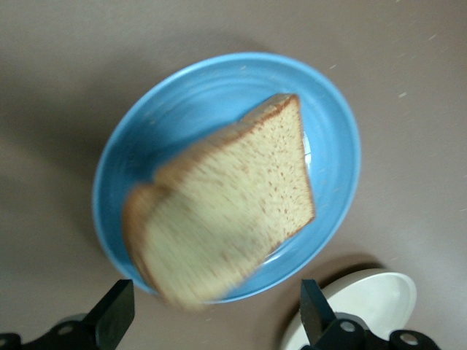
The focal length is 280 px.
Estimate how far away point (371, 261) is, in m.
0.35
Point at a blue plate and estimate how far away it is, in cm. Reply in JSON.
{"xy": [208, 95], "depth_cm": 18.4}
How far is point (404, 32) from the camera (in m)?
0.22
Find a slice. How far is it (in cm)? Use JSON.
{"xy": [217, 208], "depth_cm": 17.6}
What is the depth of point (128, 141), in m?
0.17
